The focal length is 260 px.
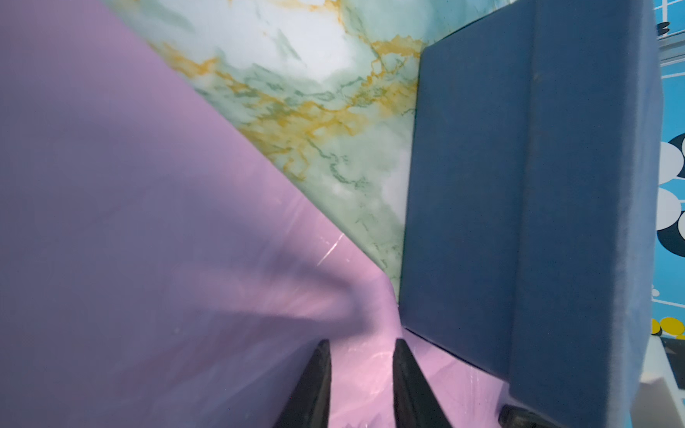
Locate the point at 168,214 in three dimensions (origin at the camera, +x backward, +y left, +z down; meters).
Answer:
(-0.070, 0.044, 0.000)

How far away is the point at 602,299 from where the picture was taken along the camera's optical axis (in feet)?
0.215

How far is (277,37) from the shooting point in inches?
3.26

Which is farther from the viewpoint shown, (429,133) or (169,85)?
(429,133)

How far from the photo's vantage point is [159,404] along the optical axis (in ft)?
0.236

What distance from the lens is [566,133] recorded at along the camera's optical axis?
73mm

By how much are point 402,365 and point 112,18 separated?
0.366ft

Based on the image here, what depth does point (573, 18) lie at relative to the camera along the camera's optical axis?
0.241 ft

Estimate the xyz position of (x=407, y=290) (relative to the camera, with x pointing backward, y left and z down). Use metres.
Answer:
(-0.120, -0.031, 0.033)

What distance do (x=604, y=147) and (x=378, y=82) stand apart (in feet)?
0.260

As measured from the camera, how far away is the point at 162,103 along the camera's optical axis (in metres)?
0.067

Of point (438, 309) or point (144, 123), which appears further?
point (438, 309)

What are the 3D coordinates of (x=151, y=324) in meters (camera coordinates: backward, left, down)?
(-0.069, 0.047, 0.025)

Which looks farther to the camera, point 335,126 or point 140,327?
point 335,126

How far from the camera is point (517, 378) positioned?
0.081 metres

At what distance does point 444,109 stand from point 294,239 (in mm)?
82

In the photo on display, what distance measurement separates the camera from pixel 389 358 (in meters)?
0.119

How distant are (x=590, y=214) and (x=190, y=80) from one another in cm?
11.4

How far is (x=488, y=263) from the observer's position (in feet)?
0.298

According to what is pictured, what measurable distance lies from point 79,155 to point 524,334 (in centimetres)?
12.5

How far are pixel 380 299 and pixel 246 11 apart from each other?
109mm
